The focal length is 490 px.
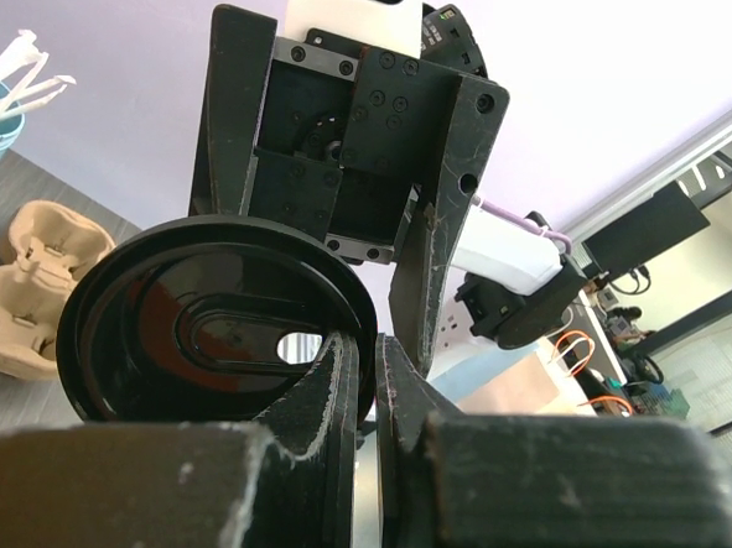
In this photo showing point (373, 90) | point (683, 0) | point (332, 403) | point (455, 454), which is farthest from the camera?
point (683, 0)

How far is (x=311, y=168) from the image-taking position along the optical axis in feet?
0.661

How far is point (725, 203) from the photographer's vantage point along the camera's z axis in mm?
4853

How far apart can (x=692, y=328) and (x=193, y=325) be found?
498.5 cm

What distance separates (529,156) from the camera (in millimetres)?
788

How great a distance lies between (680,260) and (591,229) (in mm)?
4721

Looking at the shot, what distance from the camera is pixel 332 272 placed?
0.136 meters

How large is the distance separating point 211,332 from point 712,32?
853mm

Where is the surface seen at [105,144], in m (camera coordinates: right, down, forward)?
(-0.370, -0.185, 0.696)

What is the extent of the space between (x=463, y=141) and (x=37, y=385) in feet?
1.634

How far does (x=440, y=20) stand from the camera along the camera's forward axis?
0.262 meters

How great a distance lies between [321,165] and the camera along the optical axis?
20.2 centimetres

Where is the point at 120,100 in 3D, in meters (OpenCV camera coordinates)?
(-0.332, -0.235, 0.662)

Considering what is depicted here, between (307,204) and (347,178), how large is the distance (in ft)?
0.076

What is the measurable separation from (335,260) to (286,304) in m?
0.024

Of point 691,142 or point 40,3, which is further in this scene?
point 691,142

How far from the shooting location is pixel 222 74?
0.174 m

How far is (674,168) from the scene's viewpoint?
0.816m

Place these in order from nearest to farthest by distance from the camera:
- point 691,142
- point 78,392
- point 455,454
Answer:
point 455,454 < point 78,392 < point 691,142

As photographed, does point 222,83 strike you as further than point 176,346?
Yes

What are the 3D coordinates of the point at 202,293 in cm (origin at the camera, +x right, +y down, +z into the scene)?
(-4.7, 0.6, 14.2)

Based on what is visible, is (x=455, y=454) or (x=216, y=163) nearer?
(x=455, y=454)

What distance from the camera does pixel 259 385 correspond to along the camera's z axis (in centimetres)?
15.9
